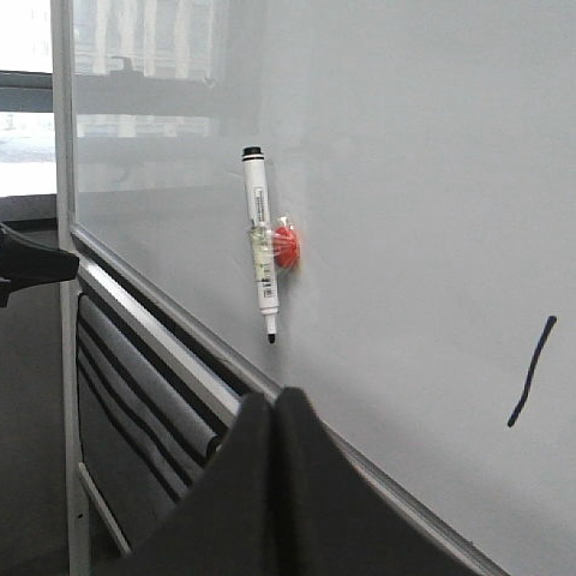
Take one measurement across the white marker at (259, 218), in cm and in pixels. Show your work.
Real span ≈ 13.4 cm
Edge pixels: (252, 148), (272, 342)
Apparent span = sqrt((272 - 252)^2 + (342 - 148)^2) = 195 px
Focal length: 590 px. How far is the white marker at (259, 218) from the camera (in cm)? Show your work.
Distance = focal length * real span / apparent span = 590 * 13.4 / 195 = 40.5 cm
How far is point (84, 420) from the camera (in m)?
0.909
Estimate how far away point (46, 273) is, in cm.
48.5
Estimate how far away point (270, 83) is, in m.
0.401
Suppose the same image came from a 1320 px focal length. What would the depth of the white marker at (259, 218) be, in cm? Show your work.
Distance = focal length * real span / apparent span = 1320 * 13.4 / 195 = 90.7 cm
